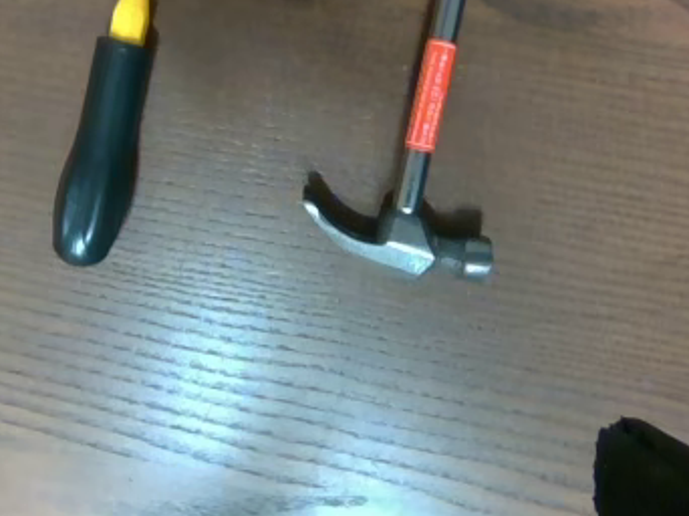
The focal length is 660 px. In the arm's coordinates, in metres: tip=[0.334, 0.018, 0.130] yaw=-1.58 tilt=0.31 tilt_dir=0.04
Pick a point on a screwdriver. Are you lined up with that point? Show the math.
Screwdriver: pixel (97, 180)
Where the gripper would land: (282, 253)
Error right in the picture ≈ -0.061 m
Error up in the picture ≈ 0.027 m
Picture right, in the arm's axes = (cos(yaw), sin(yaw)) = (cos(-1.58), sin(-1.58)) = (-0.009, -1.000)
Picture up, in the arm's axes = (-sin(yaw), cos(yaw)) = (1.000, -0.009)
Move = error right · picture right + error up · picture up = -0.061 · (-0.009, -1.000) + 0.027 · (1.000, -0.009) = (0.028, 0.061) m
Target = tip + move = (0.334, 0.018) + (0.028, 0.061) = (0.362, 0.079) m
Distance to move = √(0.028² + 0.061²) = 0.067 m
Lined up (within 0.02 m)? 0.067 ≥ 0.02, so no
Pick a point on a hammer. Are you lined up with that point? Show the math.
Hammer: pixel (401, 244)
Where the gripper would land: (282, 253)
Error right in the picture ≈ 0.040 m
Error up in the picture ≈ 0.006 m
Picture right, in the arm's axes = (cos(yaw), sin(yaw)) = (cos(-1.58), sin(-1.58)) = (-0.009, -1.000)
Picture up, in the arm's axes = (-sin(yaw), cos(yaw)) = (1.000, -0.009)
Move = error right · picture right + error up · picture up = 0.040 · (-0.009, -1.000) + 0.006 · (1.000, -0.009) = (0.006, -0.040) m
Target = tip + move = (0.334, 0.018) + (0.006, -0.040) = (0.340, -0.022) m
Distance to move = √(0.006² + (-0.040)²) = 0.040 m
Lined up (within 0.02 m)? 0.040 ≥ 0.02, so no
